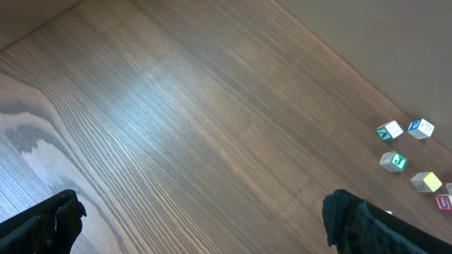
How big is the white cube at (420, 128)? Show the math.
Actual span ≈ 4.1 cm
Endpoints: (415, 137), (426, 121)
Apparent span = √((426 − 415)² + (137 − 121)²) = 19 px
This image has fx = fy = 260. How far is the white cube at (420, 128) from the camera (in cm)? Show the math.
Distance = focal length × actual span / apparent span = 260 × 4.1 / 19 = 56.1 cm
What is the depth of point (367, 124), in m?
0.574
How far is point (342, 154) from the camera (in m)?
0.545
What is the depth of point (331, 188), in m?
0.519
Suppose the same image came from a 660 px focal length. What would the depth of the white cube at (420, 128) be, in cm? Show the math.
Distance = focal length × actual span / apparent span = 660 × 4.1 / 19 = 142.4 cm
